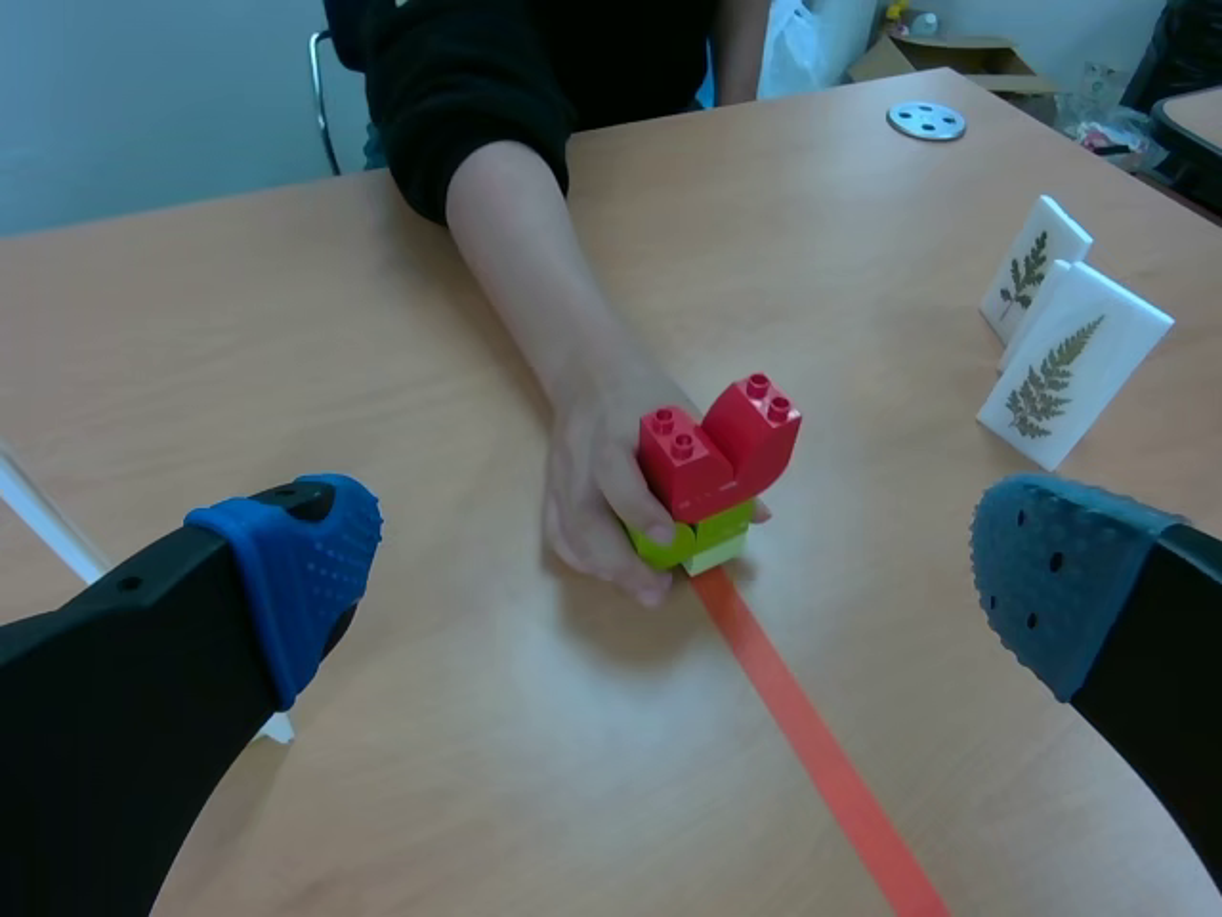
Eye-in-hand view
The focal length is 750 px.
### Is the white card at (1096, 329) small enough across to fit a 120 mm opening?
Yes.

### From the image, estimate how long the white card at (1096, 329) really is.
~105 mm.

